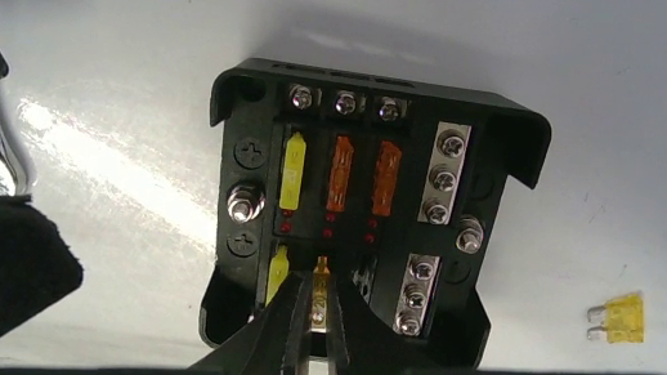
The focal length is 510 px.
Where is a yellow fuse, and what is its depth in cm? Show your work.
Pixel: (294, 153)
Opposite edges: (287, 209), (298, 133)
Size in the image = sqrt((298 - 287)**2 + (209 - 133)**2) = 77 px
True size ~ 2.1 cm
Depth = focal length * true size / size in the image = 510 * 2.1 / 77 = 13.9 cm
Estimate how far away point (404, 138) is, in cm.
13.7
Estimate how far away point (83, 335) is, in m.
0.197
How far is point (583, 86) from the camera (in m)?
0.157
